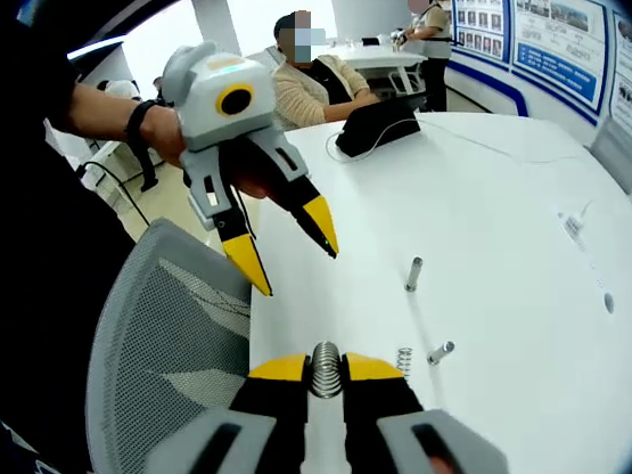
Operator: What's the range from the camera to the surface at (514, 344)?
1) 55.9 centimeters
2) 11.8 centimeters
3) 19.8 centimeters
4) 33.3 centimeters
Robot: 3) 19.8 centimeters
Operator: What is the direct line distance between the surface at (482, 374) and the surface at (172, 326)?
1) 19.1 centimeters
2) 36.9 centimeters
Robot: 2) 36.9 centimeters
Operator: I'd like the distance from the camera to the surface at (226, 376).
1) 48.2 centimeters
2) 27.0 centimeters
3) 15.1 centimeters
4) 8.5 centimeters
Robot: 2) 27.0 centimeters
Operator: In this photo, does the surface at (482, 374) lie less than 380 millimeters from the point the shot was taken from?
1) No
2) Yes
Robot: 2) Yes
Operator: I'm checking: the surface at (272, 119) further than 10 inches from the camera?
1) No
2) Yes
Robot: 1) No
